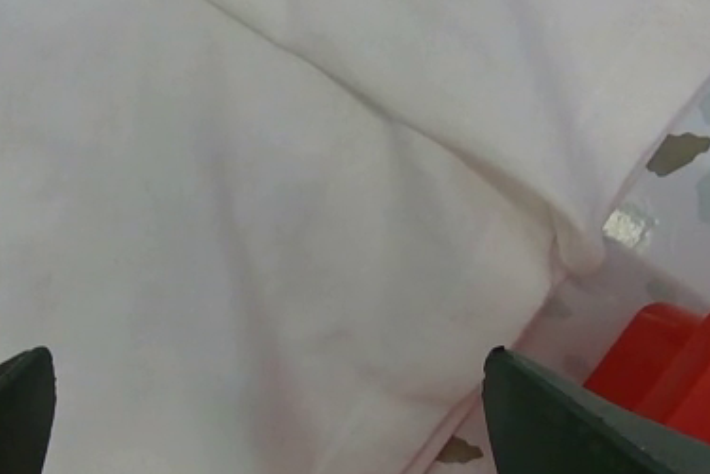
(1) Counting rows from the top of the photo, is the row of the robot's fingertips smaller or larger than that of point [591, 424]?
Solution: Smaller.
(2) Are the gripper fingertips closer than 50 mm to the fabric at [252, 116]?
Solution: No.
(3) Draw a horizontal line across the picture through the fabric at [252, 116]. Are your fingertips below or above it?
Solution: Below.
